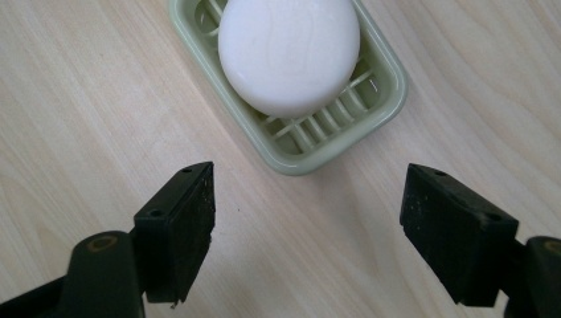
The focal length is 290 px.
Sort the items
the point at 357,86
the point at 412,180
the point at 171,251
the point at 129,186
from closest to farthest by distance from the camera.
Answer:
the point at 171,251 → the point at 412,180 → the point at 357,86 → the point at 129,186

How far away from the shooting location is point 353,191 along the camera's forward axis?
0.178m

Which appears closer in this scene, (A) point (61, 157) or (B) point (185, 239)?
(B) point (185, 239)

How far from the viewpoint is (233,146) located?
181 mm

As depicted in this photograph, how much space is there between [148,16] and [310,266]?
188mm

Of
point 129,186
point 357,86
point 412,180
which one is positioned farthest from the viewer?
point 129,186

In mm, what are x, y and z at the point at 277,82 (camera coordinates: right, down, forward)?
(-1, -33, 126)

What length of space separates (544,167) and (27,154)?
1.067 feet

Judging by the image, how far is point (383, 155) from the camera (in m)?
0.176

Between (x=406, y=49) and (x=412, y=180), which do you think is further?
(x=406, y=49)

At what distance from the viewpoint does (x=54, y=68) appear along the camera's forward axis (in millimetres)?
184

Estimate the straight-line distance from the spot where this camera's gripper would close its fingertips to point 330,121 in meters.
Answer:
0.060

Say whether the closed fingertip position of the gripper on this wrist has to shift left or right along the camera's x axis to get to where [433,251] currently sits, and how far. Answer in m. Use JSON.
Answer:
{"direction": "right", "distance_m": 0.035}

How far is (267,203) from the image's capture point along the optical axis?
18.1cm

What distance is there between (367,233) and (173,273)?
13.8cm

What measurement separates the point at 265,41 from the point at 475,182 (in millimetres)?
150

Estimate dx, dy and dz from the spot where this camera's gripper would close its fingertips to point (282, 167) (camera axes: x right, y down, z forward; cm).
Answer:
(-0.8, -0.2, 3.5)

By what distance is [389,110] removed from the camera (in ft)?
0.471

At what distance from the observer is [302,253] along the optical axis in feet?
0.597

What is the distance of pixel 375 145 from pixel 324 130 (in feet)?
0.112

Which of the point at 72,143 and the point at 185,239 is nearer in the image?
the point at 185,239

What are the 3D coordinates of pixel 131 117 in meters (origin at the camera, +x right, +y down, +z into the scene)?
(-0.095, -0.026, 0.183)

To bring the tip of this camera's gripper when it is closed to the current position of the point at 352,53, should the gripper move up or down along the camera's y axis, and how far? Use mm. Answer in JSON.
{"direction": "up", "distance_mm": 53}

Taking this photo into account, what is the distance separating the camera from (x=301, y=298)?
0.184 m

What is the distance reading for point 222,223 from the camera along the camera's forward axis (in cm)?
18.4

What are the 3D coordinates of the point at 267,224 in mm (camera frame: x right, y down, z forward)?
(-8, 42, 182)

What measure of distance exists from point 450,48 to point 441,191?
5.14 inches
